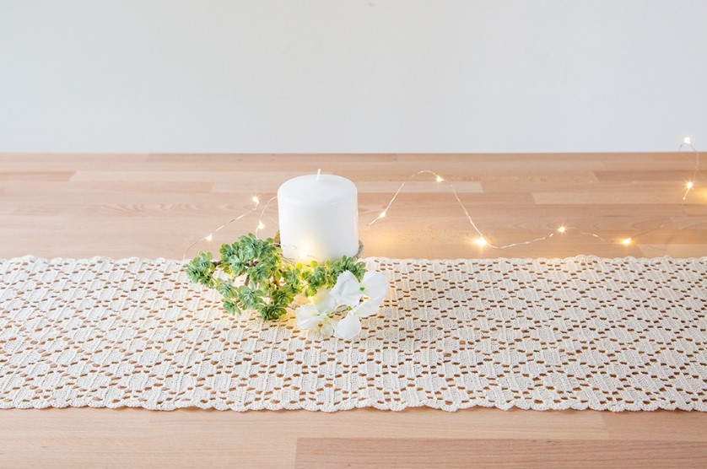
- the white flower at (359,289) → the point at (452,79) length (cm): 65.2
- which nearer the green foliage vs the point at (515,94): green foliage
- distance camera to the candle base (cm): 110.5
- extra camera distance the point at (327,59) compared to the white pillar candle at (318,218) (cm): 54.0
